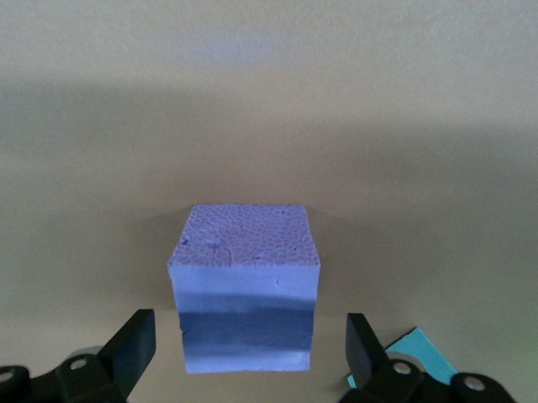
The arm sets a ruler down so it separates the teal block seen at (418, 348) from the purple block seen at (245, 288). Which side of the ruler is the purple block seen at (245, 288) on in the image, left or right? left
From the camera's view, can you rule out the purple block seen at (245, 288) being to the right of the teal block seen at (418, 348)? yes
